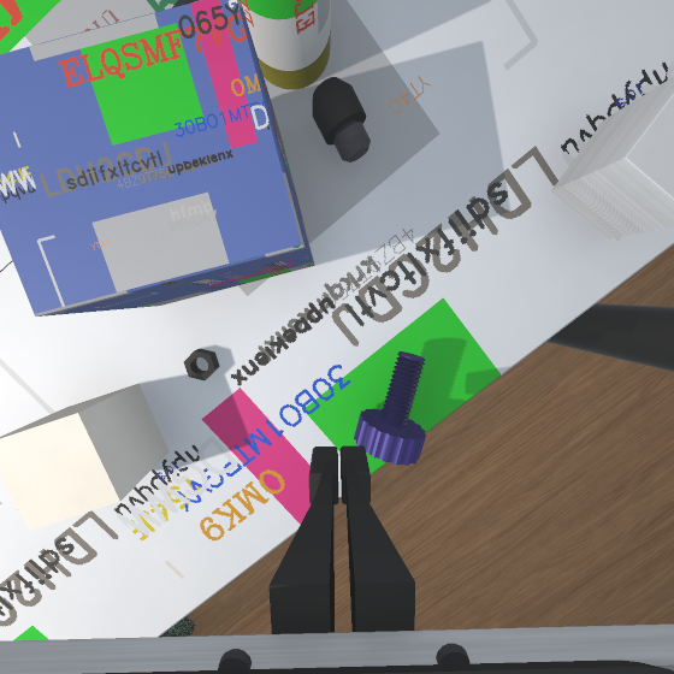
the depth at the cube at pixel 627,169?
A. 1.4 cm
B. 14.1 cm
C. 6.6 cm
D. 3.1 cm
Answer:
B.
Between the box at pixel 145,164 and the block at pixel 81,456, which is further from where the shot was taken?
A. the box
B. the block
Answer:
B.
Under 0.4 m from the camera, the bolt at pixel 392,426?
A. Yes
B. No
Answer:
A.
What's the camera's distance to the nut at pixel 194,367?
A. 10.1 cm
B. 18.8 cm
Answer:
B.
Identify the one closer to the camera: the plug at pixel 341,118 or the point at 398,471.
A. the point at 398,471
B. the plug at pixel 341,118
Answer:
B.
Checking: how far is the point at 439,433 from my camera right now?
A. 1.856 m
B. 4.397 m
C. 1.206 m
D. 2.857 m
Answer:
C.
